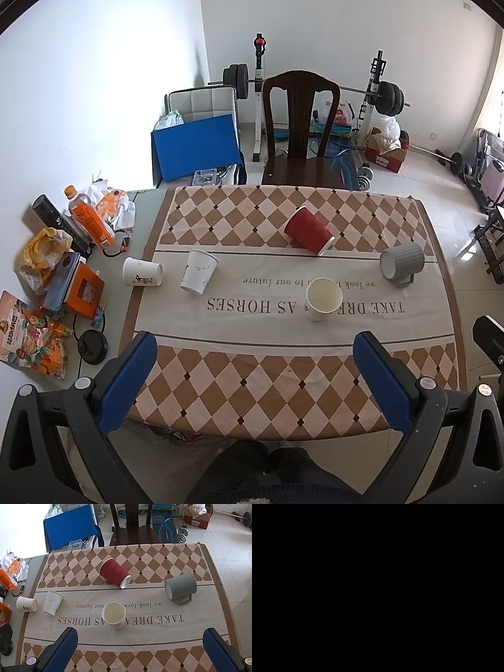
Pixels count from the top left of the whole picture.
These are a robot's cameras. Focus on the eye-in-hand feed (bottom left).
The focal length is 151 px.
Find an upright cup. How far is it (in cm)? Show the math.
Location: (114, 615)
Edges: (102, 616), (125, 616)
Apparent size = 125 - 102 = 23 px
Real size ≈ 7.6 cm
Distance from the camera = focal length × real size / apparent size = 151 × 7.6 / 23 = 49.9 cm
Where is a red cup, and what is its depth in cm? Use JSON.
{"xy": [115, 572], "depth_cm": 57.3}
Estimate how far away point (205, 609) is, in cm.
54.9
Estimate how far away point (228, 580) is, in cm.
150.2
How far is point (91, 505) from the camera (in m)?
1.212
